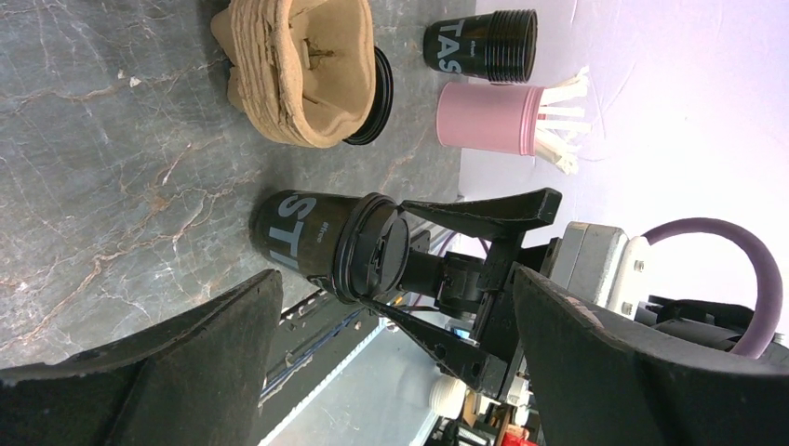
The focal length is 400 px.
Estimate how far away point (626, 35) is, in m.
0.667
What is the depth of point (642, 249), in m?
0.175
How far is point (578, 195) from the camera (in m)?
0.770
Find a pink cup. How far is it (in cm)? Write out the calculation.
Location: (486, 120)
Opposite edges: (438, 109), (535, 121)
Span in the image = sqrt((535 - 438)^2 + (121 - 109)^2) = 98 px
Actual span: about 15.1 cm
Depth = focal length * actual span / span in the image = 400 * 15.1 / 98 = 61.6 cm
